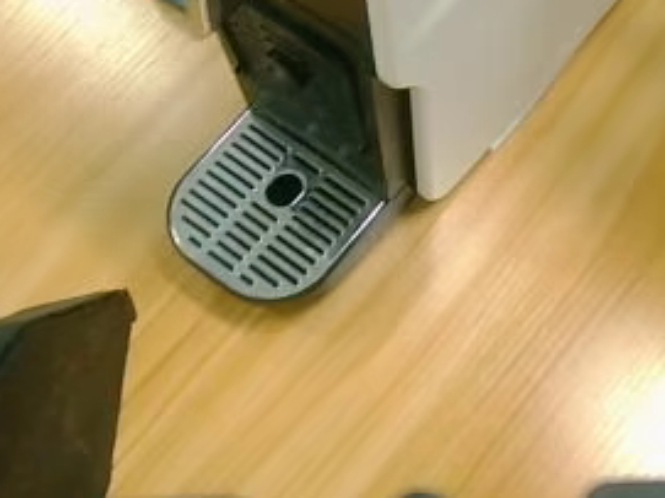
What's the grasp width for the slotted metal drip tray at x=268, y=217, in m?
0.083 meters
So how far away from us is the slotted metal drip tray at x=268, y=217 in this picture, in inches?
Roughly 12.9 inches.
